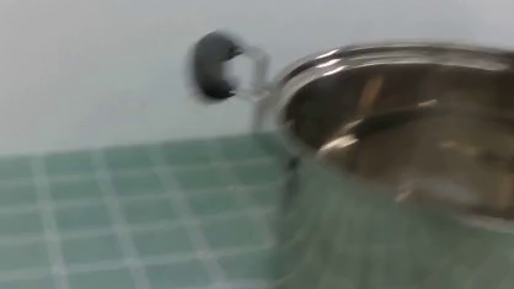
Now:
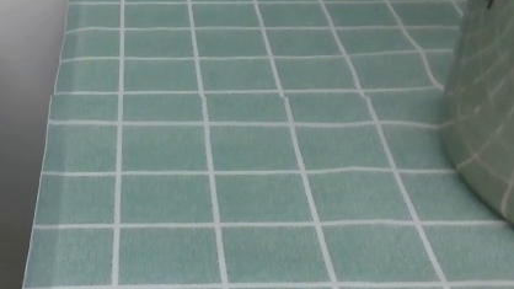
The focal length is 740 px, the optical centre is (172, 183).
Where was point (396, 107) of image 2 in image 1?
[239, 268]
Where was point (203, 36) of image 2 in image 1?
[57, 214]
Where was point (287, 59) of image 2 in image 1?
[137, 230]
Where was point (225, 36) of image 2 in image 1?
[80, 210]
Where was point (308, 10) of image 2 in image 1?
[154, 178]
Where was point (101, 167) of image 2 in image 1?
out of view
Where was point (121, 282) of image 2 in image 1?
out of view
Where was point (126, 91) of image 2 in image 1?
out of view
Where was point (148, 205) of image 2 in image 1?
out of view
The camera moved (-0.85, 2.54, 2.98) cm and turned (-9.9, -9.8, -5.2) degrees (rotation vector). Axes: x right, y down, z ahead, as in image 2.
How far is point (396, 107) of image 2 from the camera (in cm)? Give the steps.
Same point in image 1: (239, 268)
Lens distortion: small
With the camera's turn undone = (239, 268) rotated by (9.9, 9.8, 5.2) degrees = (367, 152)
Shift in y = 152 − 107 = 45 px
Pixels from centre = 152 − 183 = -31 px
Depth = (focal length × move down − pixels from centre × move ahead) ÷ shift = (740 × 2.54 − (-31) × 2.98) ÷ 45 = (1879.6 − (-92.38)) ÷ 45 = 1971.98 ÷ 45 = 43.8 cm
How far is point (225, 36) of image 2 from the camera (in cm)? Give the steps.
Same point in image 1: (80, 210)
Lens distortion: small
With the camera's turn undone = (80, 210) rotated by (9.9, 9.8, 5.2) degrees = (211, 79)
Shift in y = 79 − 36 = 43 px
Pixels from centre = 79 − 183 = -104 px
Depth = (focal length × move down − pixels from centre × move ahead) ÷ shift = (740 × 2.54 − (-104) × 2.98) ÷ 43 = (1879.6 − (-309.92)) ÷ 43 = 2189.52 ÷ 43 = 50.9 cm
